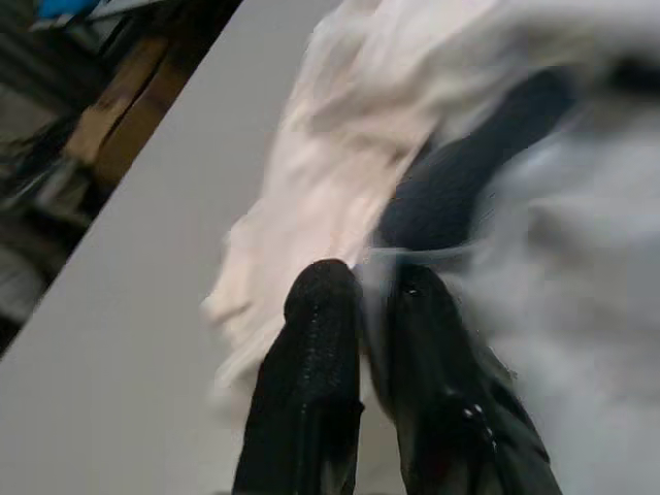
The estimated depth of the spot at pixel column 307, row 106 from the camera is 25 cm.
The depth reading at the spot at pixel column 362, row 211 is 21 cm.
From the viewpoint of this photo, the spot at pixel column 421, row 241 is 9 cm away.
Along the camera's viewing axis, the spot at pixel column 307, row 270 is 9 cm out.
